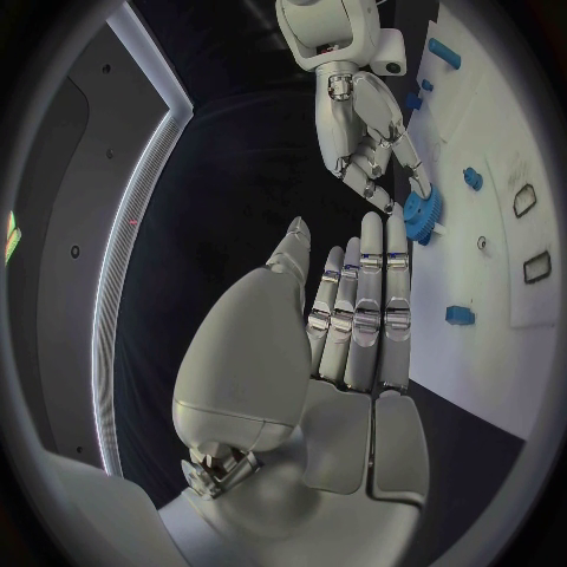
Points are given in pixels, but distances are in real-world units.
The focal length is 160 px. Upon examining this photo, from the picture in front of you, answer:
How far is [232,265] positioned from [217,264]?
0.078m

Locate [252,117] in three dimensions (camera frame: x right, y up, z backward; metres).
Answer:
(-0.218, 0.833, -0.792)

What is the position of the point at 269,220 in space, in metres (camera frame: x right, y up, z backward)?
(-0.072, 0.212, -0.654)

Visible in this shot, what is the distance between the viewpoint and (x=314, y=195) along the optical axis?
625 millimetres

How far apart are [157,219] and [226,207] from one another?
2.000ft

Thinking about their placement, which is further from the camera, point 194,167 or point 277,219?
point 194,167

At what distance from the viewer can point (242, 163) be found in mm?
742

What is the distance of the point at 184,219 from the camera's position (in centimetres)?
78.4

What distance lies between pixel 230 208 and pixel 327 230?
456 mm

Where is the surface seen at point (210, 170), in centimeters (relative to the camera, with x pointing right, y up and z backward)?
(-44.6, 53.0, -79.6)

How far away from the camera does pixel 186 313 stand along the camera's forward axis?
2.253 feet

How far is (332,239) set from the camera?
0.584 meters

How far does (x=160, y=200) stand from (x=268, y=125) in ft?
2.821

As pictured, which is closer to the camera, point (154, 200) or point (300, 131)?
point (300, 131)

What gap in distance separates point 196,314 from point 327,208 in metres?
0.681

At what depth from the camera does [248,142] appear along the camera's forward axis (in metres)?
0.759

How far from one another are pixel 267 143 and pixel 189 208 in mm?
520

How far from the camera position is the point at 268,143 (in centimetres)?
72.3

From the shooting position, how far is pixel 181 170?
88.3 centimetres

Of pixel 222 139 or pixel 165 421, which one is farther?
pixel 222 139

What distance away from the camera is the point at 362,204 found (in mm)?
575
